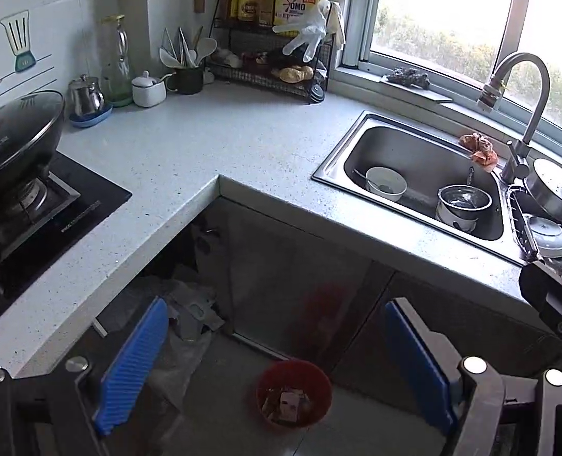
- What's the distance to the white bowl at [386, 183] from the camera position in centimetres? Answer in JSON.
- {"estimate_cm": 88.7}
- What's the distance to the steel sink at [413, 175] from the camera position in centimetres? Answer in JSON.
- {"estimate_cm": 87.3}
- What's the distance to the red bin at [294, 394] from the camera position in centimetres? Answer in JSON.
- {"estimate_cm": 94.3}
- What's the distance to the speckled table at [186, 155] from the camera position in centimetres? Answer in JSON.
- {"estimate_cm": 61.3}
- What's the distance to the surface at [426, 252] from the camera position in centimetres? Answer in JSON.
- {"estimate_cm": 48.0}
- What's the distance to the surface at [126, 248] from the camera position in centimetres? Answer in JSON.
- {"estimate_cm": 42.8}
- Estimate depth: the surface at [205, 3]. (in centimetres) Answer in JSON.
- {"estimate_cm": 75.7}
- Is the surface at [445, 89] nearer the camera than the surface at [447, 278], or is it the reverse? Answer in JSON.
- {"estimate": "surface at [447, 278]"}
